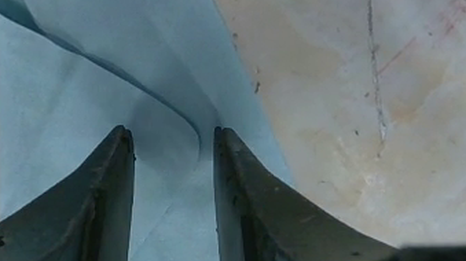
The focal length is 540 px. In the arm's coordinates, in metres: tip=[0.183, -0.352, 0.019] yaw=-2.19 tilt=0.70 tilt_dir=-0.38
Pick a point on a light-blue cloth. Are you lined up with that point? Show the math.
Light-blue cloth: pixel (110, 35)
Where the gripper would land if lowered straight down: (177, 137)
Offset right in the picture: about -0.018 m
Offset up in the picture: about 0.029 m
Picture right, in the arm's axes = (cos(yaw), sin(yaw)) = (cos(-2.19), sin(-2.19)) = (-0.580, -0.814)
Picture up, in the arm's axes = (-sin(yaw), cos(yaw)) = (0.814, -0.580)
Move = offset right * picture right + offset up * picture up = -0.018 * (-0.580, -0.814) + 0.029 * (0.814, -0.580) = (0.034, -0.002) m
Target = tip + move = (0.183, -0.352) + (0.034, -0.002) = (0.217, -0.354) m
Length of the move = sqrt(0.034^2 + (-0.002)^2) = 0.034 m
Lined up (within 0.02 m)? 0.034 >= 0.02, so no
